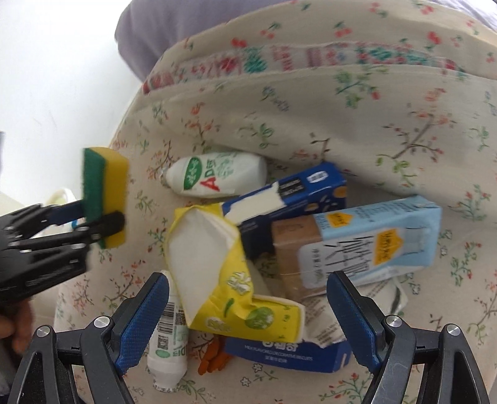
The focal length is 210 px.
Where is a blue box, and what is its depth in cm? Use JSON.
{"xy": [316, 190], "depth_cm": 13.1}
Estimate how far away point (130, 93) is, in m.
0.75
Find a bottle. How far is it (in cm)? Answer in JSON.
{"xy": [233, 173], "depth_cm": 19.7}
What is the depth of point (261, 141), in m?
0.18
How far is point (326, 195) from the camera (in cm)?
13.2
